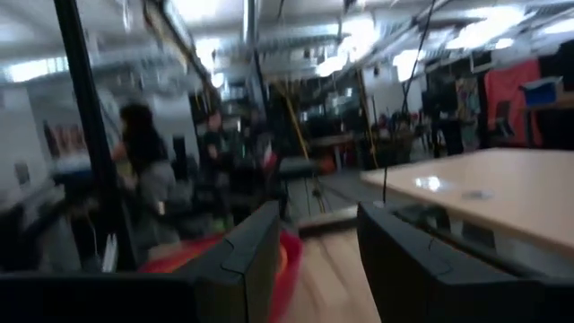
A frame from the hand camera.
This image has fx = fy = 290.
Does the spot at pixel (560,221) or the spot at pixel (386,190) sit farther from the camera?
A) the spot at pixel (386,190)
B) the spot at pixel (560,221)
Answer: A)
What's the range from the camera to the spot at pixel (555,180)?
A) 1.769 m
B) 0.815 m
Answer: B)
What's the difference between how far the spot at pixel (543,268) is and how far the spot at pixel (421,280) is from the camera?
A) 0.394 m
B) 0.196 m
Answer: A)
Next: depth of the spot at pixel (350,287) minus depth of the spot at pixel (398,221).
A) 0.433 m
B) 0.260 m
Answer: A)
